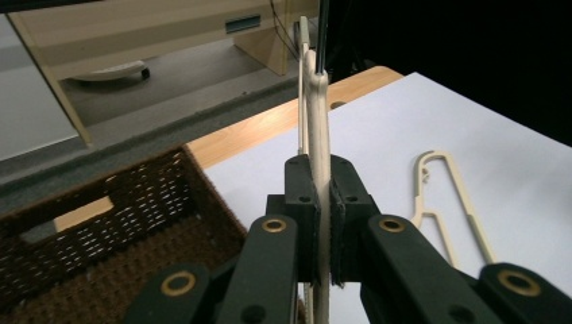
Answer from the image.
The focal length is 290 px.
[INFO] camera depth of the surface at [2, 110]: 1065 mm.
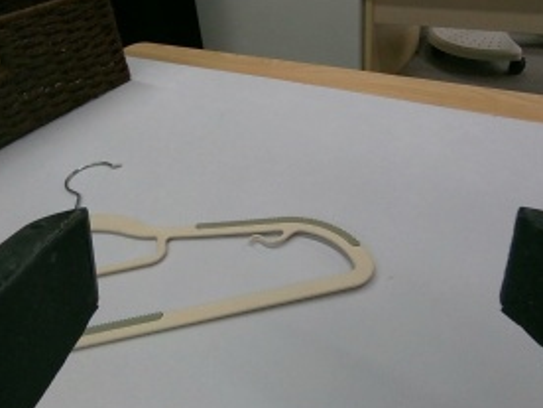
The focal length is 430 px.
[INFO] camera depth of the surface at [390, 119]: 406 mm.
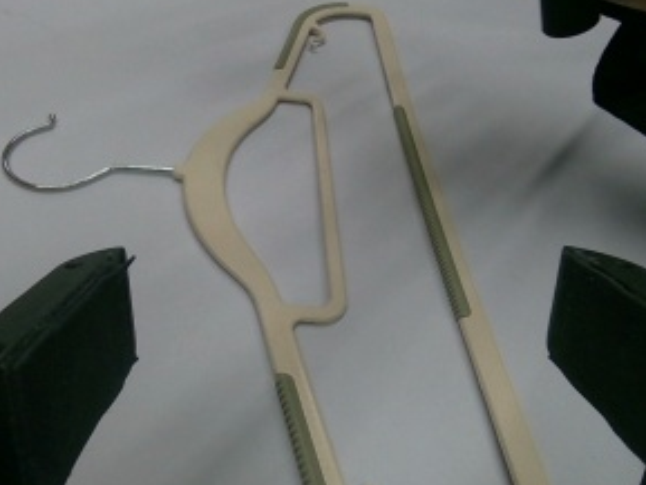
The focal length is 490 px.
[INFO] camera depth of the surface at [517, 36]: 408 mm.
